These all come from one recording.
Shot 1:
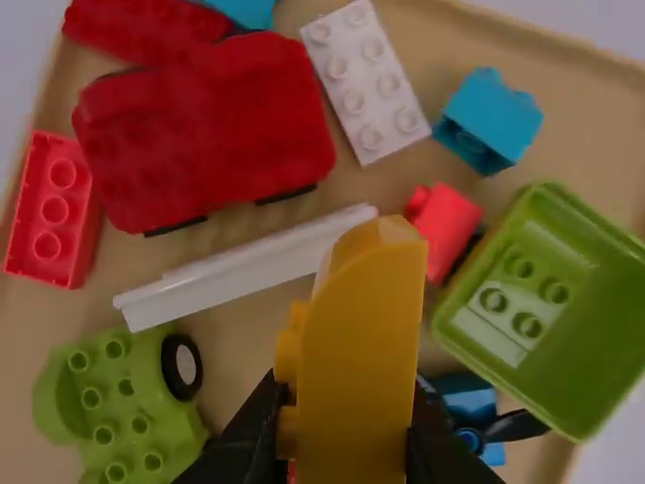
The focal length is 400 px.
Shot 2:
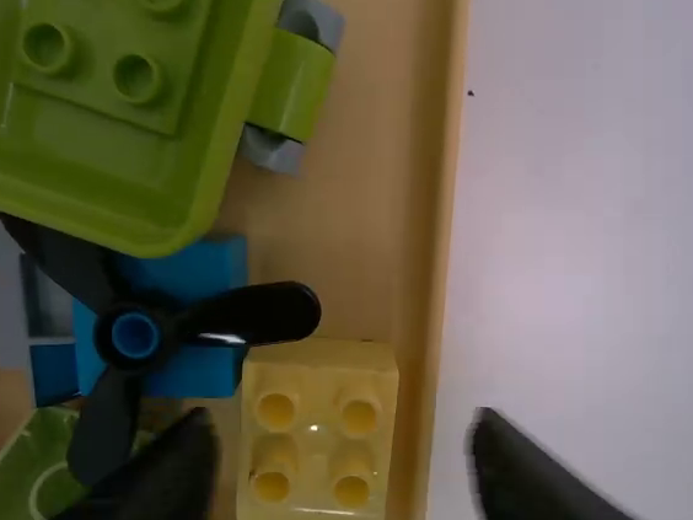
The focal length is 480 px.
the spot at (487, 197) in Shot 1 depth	6.7 inches
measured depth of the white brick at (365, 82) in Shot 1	6.5 inches
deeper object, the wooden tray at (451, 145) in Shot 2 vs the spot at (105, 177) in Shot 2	the wooden tray at (451, 145) in Shot 2
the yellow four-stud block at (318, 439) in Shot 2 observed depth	3.9 inches
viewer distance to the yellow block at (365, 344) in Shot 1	2.4 inches
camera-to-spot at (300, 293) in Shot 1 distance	7.0 inches
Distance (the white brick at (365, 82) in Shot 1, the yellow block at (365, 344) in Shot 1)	5.3 inches
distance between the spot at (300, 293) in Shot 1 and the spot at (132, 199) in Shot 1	3.1 inches
